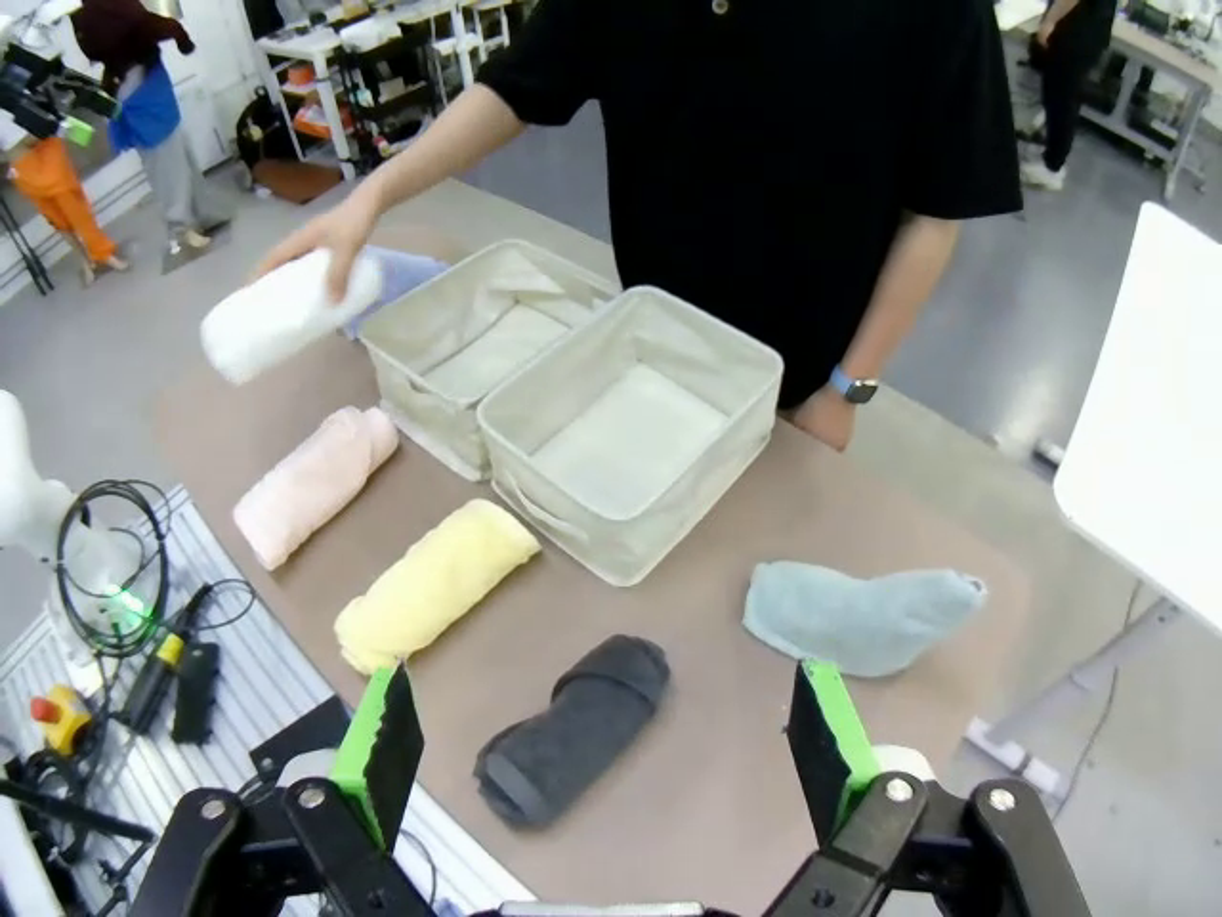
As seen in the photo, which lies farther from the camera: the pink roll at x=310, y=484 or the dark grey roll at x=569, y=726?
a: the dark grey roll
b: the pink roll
b
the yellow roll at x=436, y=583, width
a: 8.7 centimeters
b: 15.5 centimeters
a
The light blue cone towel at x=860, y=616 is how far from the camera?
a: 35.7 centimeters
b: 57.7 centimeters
b
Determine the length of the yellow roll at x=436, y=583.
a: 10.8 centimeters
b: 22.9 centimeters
b
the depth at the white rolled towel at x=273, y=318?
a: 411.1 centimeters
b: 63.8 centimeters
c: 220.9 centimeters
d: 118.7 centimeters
b
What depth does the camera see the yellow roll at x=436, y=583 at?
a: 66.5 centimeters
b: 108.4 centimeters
a
